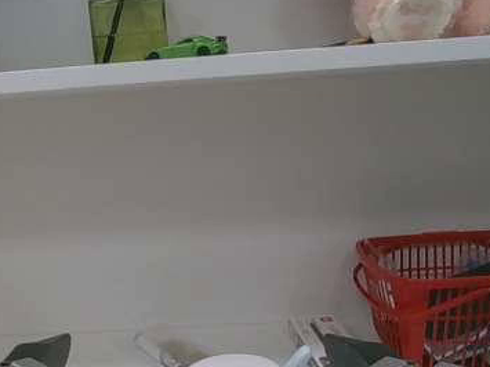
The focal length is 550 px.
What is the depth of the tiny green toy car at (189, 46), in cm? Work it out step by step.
Real size ~ 6.6 cm
Opposite edges: (158, 49), (227, 44)
Size in the image = sqrt((227 - 158)**2 + (49 - 44)**2) = 69 px
Depth = focal length * real size / size in the image = 550 * 6.6 / 69 = 52.6 cm
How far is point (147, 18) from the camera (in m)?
0.63
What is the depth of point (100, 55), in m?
0.62
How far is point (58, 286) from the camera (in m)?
0.75
